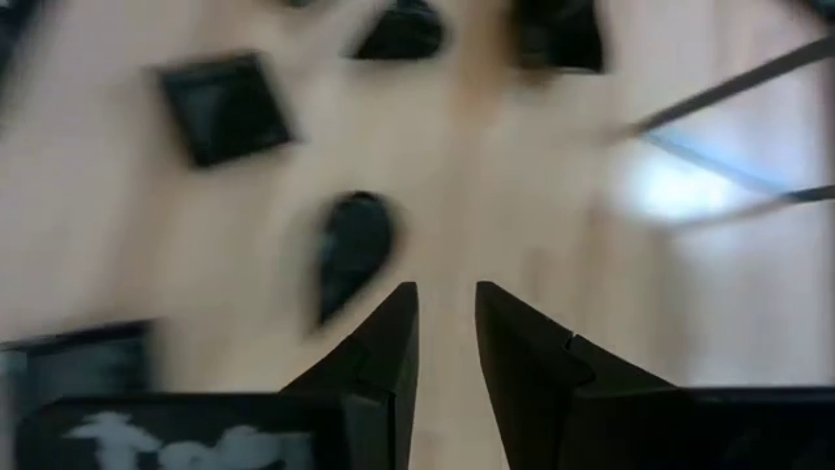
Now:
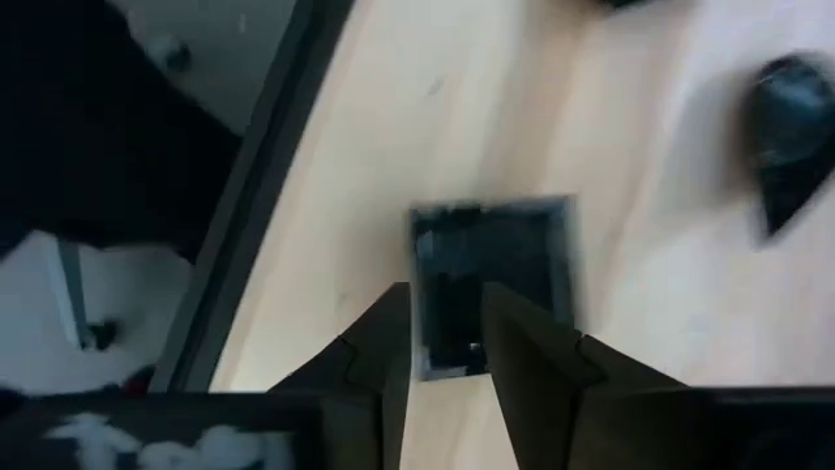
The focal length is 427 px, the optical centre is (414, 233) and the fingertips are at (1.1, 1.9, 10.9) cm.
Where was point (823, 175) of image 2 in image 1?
[362, 282]
